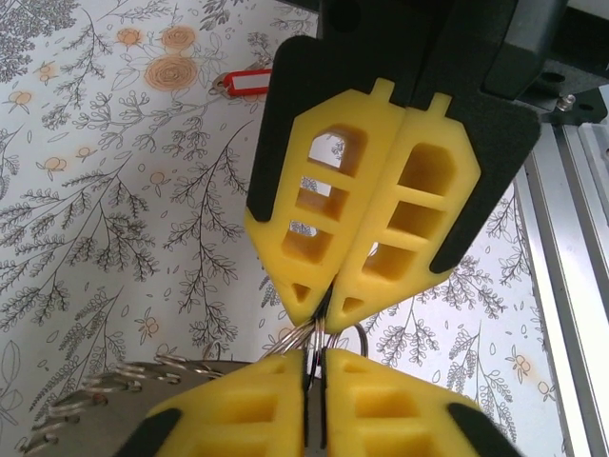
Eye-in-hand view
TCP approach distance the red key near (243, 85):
22 centimeters
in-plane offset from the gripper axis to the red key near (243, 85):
left by 5 centimeters; up by 5 centimeters
